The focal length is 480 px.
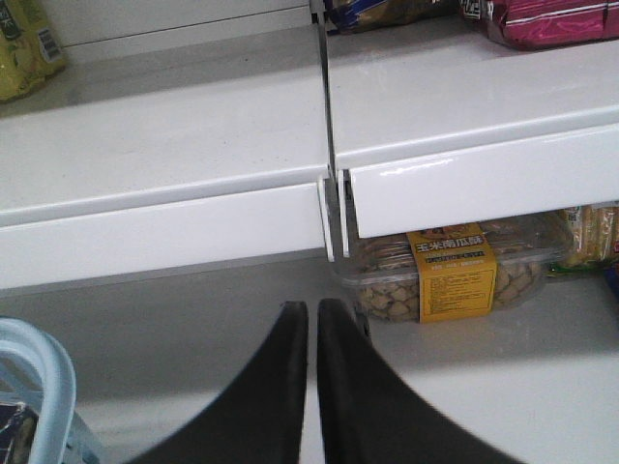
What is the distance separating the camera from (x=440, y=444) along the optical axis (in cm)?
6.3

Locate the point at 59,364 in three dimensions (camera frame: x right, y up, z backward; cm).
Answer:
(-12.2, -7.3, -23.8)

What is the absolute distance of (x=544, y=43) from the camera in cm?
25.6

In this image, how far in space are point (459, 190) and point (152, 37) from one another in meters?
0.42

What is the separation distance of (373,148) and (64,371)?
0.18 m

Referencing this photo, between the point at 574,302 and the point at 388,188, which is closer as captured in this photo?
the point at 388,188

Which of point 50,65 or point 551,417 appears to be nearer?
point 551,417

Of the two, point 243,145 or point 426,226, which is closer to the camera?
point 426,226

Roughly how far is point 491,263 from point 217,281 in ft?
1.14

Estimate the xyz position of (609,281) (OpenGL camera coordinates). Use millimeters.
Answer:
(307, -67, -494)

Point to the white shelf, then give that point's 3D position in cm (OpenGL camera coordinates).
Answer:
(193, 320), at (-13.7, -12.6, -57.9)

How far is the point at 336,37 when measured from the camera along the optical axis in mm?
405

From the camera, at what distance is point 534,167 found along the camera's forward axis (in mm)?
182

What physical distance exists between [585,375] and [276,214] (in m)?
0.36

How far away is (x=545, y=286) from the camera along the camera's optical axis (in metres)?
0.52

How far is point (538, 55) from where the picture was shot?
0.840ft

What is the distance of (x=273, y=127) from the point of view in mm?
253

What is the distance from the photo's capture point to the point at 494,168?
183 millimetres
